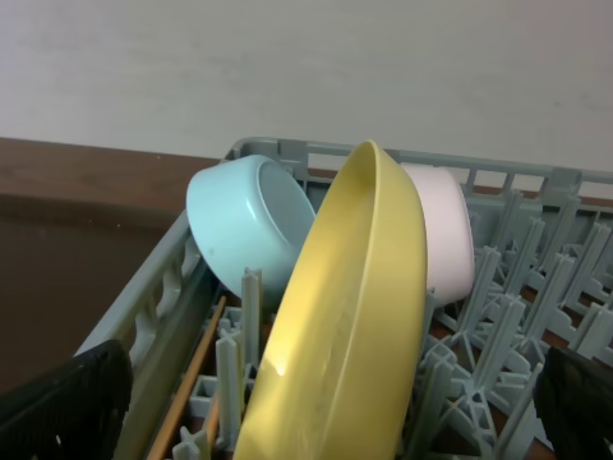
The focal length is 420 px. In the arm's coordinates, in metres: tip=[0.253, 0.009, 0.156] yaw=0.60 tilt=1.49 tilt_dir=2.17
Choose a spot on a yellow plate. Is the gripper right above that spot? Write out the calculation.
Yellow plate: at (344, 426)
Going straight down, the gripper lands at: (329, 380)
Offset right in the image ≈ 0.003 m
Offset up in the image ≈ -0.012 m
Image right, in the arm's axes = (cos(yaw), sin(yaw)) = (cos(0.60), sin(0.60)) = (0.825, 0.565)
Image up, in the arm's axes = (-sin(yaw), cos(yaw)) = (-0.565, 0.825)
Move = offset right × image right + offset up × image up = 0.003 × (0.825, 0.565) + (-0.012) × (-0.565, 0.825) = (0.009, -0.008) m
New position = tip + move = (0.253, 0.009) + (0.009, -0.008) = (0.262, 0.001) m
Length of the move = √(0.009² + (-0.008)²) = 0.012 m
Lined up (within 0.02 m)? 0.012 < 0.02, so yes
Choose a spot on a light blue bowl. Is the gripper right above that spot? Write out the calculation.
Light blue bowl: at (250, 212)
Going straight down, the gripper lands at: (329, 380)
Offset right in the image ≈ -0.052 m
Offset up in the image ≈ 0.179 m
Image right, in the arm's axes = (cos(yaw), sin(yaw)) = (cos(0.60), sin(0.60)) = (0.825, 0.565)
Image up, in the arm's axes = (-sin(yaw), cos(yaw)) = (-0.565, 0.825)
Move = offset right × image right + offset up × image up = -0.052 × (0.825, 0.565) + 0.179 × (-0.565, 0.825) = (-0.144, 0.118) m
New position = tip + move = (0.253, 0.009) + (-0.144, 0.118) = (0.109, 0.127) m
Length of the move = √((-0.144)² + 0.118²) = 0.186 m
Lined up (within 0.02 m)? 0.186 ≥ 0.02, so no
